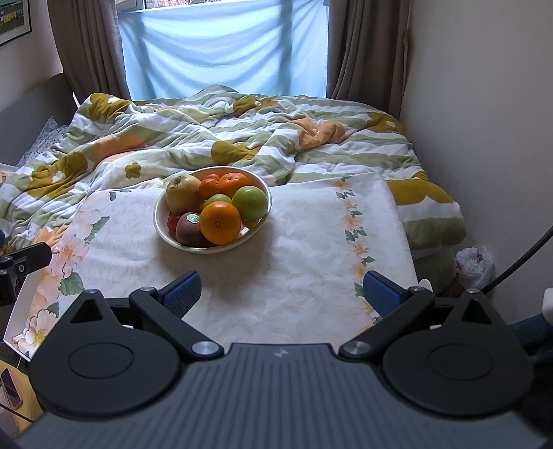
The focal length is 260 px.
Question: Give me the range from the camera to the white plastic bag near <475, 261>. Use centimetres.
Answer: 64 cm

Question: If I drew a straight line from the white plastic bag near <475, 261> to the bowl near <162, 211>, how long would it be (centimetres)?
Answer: 87 cm

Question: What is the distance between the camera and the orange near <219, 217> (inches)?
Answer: 13 in

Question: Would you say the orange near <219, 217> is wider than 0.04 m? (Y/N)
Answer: Y

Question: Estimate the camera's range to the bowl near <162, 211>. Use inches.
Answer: 16 in

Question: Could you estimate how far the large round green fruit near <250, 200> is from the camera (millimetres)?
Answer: 365 mm

